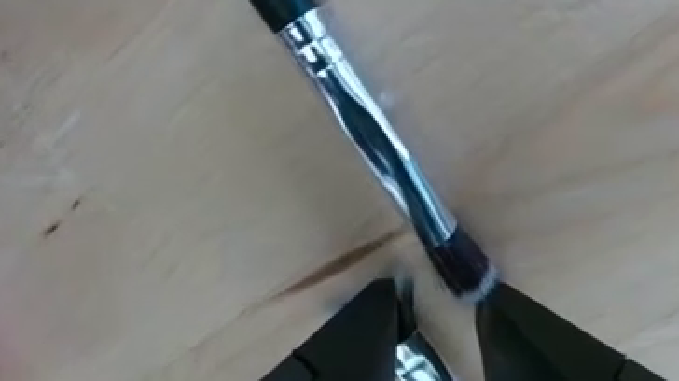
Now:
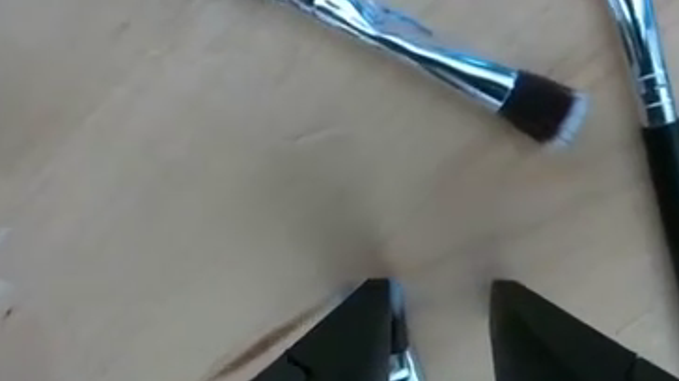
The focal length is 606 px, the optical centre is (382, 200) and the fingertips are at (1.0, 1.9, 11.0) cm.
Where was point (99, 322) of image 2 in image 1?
[171, 226]
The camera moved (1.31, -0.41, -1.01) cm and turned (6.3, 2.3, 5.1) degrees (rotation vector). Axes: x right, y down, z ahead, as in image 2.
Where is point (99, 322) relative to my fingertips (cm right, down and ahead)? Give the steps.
In image 1: (171, 226)
Lens distortion: small
Without the rotation = (171, 226) rotated by (-6.3, -2.3, -5.1) degrees = (147, 315)
Disparity in x = 147 - 99 = 48 px
Pixels from centre = 147 - 382 = -235 px
Depth = (focal length × move right - pixels from centre × move ahead) / disparity = (606 × 1.31 - (-235) × (-1.01)) / 48 = (793.86 - 237.35) / 48 = 556.51 / 48 = 11.6 cm
Right of the camera = (x - centre x) × depth / focal length = (99 - 382) × 11.6 / 606 = -5.4 cm
Down from the camera = (y - centre y) × depth / focal length = (322 - 200) × 11.6 / 606 = 2.3 cm
Offset = (right, down, depth) - fingertips = (-5.4, 2.3, 11.6) - (1.0, 1.9, 11.0) = (-6.4, 0.4, 0.6) cm
Would the fingertips close on that exact spot? no
